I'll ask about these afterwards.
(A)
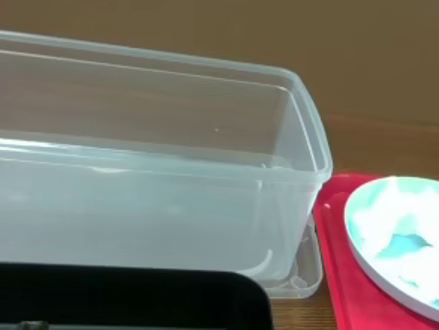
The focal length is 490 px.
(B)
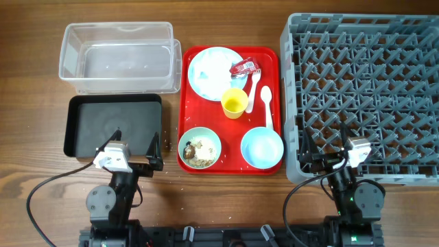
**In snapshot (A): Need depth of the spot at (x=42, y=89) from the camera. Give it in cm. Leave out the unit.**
44.7

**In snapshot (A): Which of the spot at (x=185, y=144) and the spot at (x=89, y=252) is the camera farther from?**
spot at (x=185, y=144)

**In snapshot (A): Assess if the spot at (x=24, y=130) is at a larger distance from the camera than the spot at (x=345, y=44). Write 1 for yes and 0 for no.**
0

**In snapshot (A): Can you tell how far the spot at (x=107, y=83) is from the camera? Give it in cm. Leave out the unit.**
44.3

